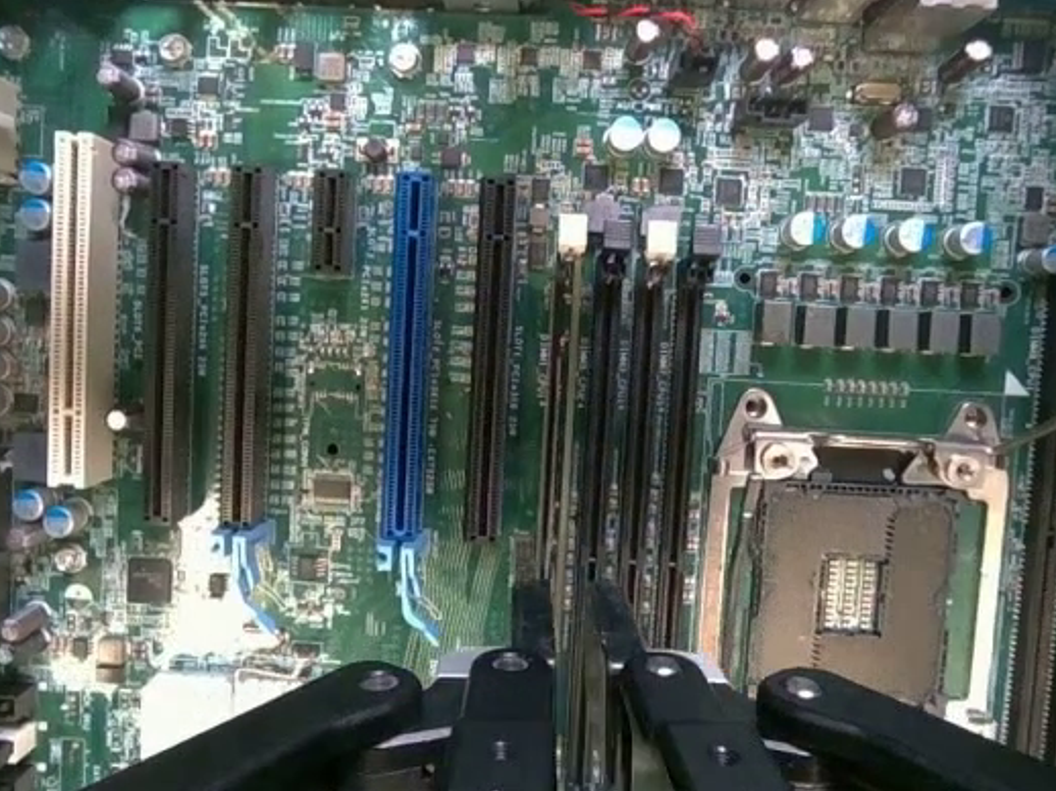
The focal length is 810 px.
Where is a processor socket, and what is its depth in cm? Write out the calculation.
Location: (861, 569)
Edges: (702, 551), (1002, 569)
Size in pixels = sqrt((1002 - 702)**2 + (569 - 551)**2) = 301 px
Actual size ~ 7.7 cm
Distance = focal length * actual size / size in pixels = 810 * 7.7 / 301 = 20.7 cm
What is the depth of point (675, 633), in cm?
20.3
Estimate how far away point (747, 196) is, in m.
0.199
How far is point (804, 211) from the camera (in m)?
0.197
